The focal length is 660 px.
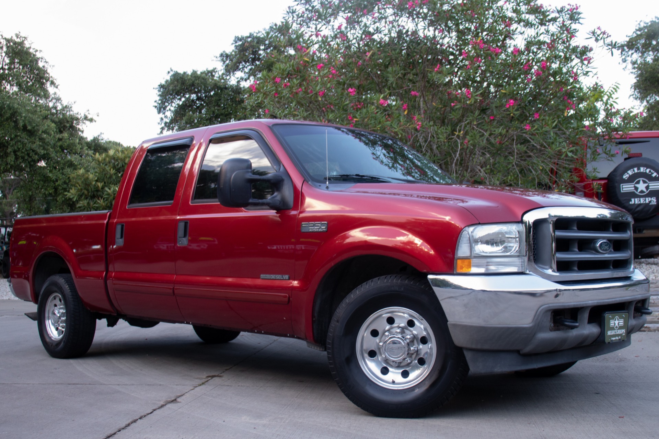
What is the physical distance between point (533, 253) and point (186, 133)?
318 centimetres

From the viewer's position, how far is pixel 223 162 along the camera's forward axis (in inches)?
196

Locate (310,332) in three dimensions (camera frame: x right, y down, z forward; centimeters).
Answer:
(-13, 74, 432)

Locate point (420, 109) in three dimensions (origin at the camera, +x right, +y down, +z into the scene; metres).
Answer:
(1.24, -1.50, 9.02)

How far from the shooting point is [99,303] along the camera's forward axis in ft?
19.2

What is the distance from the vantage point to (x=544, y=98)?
27.6ft

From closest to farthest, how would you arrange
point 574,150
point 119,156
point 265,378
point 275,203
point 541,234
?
point 541,234
point 275,203
point 265,378
point 574,150
point 119,156

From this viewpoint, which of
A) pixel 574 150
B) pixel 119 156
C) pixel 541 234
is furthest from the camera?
pixel 119 156

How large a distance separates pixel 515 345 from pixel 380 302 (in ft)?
2.69

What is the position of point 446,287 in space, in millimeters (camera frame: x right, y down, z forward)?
(635, 368, 3596)

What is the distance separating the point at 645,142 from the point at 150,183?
31.1 feet

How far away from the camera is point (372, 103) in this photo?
8773mm

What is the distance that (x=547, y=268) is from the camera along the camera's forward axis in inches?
143

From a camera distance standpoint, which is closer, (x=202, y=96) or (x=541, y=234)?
(x=541, y=234)

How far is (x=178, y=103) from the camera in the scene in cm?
3234

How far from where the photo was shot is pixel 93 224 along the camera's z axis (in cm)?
589

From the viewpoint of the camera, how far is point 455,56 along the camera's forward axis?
8867 millimetres

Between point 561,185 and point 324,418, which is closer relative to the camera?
point 324,418

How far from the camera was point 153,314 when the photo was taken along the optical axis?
214 inches

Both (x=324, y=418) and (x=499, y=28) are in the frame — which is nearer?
(x=324, y=418)

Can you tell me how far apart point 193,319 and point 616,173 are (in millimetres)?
8086

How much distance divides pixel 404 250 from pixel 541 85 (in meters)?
5.26

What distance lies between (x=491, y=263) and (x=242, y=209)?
73.0 inches
